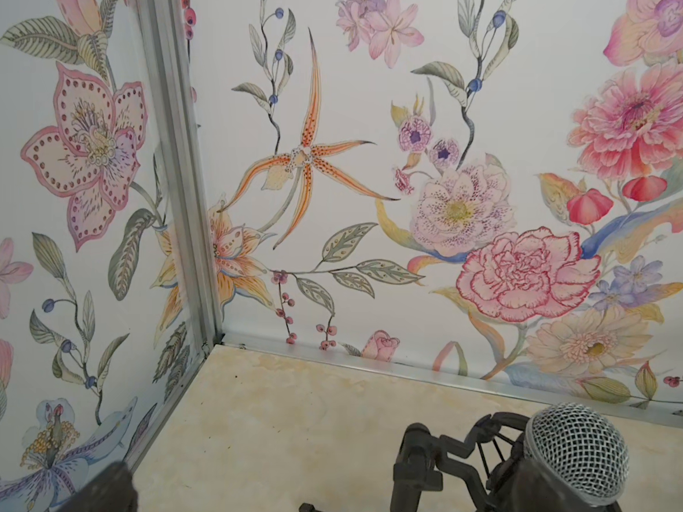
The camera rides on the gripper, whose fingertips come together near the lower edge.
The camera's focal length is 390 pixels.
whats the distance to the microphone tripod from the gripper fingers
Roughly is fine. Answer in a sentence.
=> The straight-line distance between the gripper tips and the microphone tripod is 6 in.
